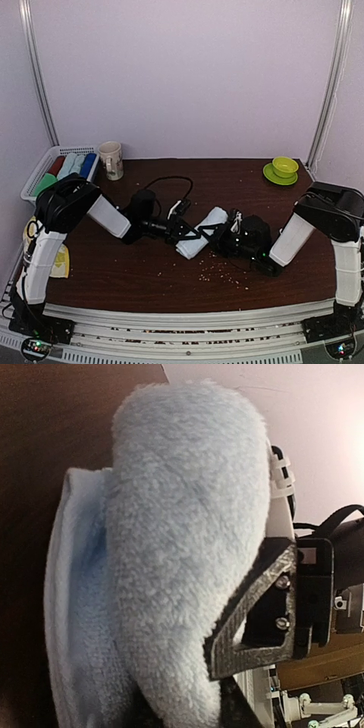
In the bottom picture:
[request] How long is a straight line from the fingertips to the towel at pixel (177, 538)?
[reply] The straight-line distance between the gripper tips and the towel at pixel (177, 538) is 64 millimetres.
